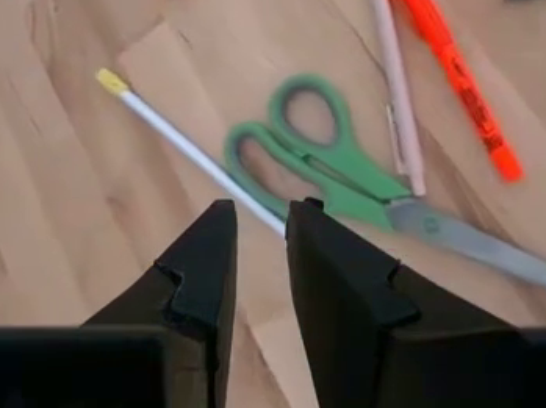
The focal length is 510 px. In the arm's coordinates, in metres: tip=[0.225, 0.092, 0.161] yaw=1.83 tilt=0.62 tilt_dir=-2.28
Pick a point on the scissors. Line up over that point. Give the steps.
Scissors: pixel (379, 180)
Going straight down, the gripper lands at: (359, 211)
Gap right in the image: about 0.010 m
Gap up in the image: about 0.016 m
Image right, in the arm's axes = (cos(yaw), sin(yaw)) = (cos(1.83), sin(1.83)) = (-0.256, 0.967)
Image up, in the arm's axes = (-sin(yaw), cos(yaw)) = (-0.967, -0.256)
Move = gap right * image right + gap up * image up = 0.010 * (-0.256, 0.967) + 0.016 * (-0.967, -0.256) = (-0.018, 0.006) m
New position = tip + move = (0.225, 0.092) + (-0.018, 0.006) = (0.207, 0.098) m
Distance to move = sqrt((-0.018)^2 + 0.006^2) = 0.019 m
Lined up already (within 0.02 m)? 0.019 < 0.02, so yes
